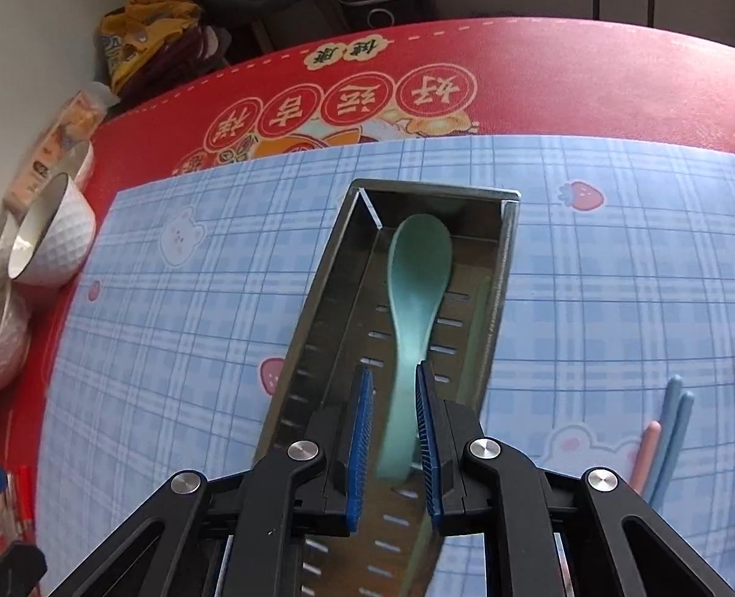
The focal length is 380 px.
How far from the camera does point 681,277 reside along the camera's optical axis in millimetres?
169

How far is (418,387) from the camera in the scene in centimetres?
11.1

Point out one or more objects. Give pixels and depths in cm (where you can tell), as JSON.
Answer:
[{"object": "blue checked mat", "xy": [182, 372], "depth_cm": 25.1}, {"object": "green spoon", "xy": [418, 274], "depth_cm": 21.5}, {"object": "metal tray", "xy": [311, 323], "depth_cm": 18.9}, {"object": "pale green stick", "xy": [480, 311]}]

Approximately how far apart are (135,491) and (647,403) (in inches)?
13.67

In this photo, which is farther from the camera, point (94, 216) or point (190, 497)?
point (94, 216)

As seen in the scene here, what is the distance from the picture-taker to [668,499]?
0.128m

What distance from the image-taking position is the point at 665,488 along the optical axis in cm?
13.0

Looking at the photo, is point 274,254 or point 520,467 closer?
point 520,467

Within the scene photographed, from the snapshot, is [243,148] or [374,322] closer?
[374,322]

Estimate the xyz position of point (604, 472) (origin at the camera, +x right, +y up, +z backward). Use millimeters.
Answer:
(51, -38, -64)

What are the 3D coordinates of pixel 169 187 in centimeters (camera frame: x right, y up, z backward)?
(-21.2, 11.5, -35.2)

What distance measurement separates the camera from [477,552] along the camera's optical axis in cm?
15.4

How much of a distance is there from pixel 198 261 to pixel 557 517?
0.981 ft

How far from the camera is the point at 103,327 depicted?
12.00 inches

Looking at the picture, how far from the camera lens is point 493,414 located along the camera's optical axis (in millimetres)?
180

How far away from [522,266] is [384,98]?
200mm

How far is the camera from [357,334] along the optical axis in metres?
0.221

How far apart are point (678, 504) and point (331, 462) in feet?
0.619
